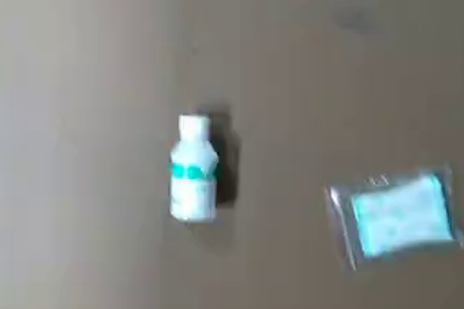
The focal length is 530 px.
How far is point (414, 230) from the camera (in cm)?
54.1
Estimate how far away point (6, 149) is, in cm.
55.0
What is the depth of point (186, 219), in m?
0.553
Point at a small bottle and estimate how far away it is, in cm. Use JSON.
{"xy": [193, 156], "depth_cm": 50.2}
